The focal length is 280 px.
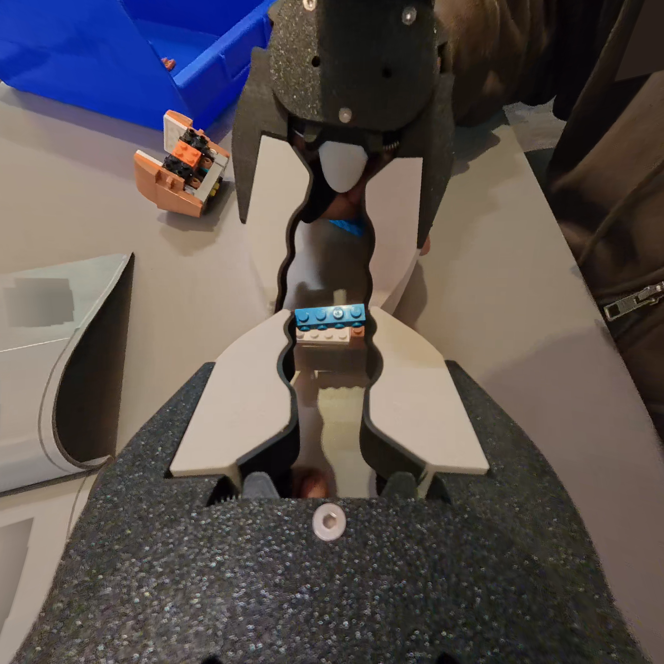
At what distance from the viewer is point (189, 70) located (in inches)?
9.31

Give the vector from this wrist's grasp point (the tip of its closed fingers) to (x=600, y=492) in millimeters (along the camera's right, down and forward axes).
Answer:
(147, 97, 8)

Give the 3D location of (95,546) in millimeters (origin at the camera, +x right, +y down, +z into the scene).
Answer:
(-42, 39, 50)

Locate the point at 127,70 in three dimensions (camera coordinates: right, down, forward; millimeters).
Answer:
(-170, -218, 232)

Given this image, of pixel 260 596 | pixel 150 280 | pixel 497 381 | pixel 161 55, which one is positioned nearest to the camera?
pixel 260 596

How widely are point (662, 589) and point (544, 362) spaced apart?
0.12 metres

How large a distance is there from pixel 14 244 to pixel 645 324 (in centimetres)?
46.3

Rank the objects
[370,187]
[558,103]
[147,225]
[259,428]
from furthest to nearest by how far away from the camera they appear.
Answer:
[558,103] > [147,225] > [370,187] > [259,428]

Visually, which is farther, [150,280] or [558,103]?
[558,103]

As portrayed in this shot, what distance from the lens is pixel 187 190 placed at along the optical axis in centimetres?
21.3

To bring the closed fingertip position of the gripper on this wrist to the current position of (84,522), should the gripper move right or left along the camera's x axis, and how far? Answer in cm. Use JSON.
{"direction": "left", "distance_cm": 4.7}

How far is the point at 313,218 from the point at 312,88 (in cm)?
6.4

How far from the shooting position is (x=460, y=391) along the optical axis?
8.1 centimetres

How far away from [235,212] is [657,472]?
333 mm

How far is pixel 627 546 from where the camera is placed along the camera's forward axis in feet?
0.47

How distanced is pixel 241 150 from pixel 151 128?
24.8 centimetres

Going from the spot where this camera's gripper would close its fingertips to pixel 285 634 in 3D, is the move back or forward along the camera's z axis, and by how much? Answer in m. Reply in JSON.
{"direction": "back", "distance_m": 0.106}

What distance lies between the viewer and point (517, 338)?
0.19 m

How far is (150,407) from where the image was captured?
0.574 ft

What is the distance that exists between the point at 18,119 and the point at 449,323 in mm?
489

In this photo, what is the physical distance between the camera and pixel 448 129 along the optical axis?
125 millimetres

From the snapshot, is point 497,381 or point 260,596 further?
point 497,381

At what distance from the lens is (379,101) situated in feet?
0.39

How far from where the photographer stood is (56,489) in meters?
0.15

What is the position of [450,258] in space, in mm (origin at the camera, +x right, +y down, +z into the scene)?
(92, -57, 217)

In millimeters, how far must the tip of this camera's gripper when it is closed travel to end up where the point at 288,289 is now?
76

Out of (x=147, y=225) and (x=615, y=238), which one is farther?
(x=147, y=225)
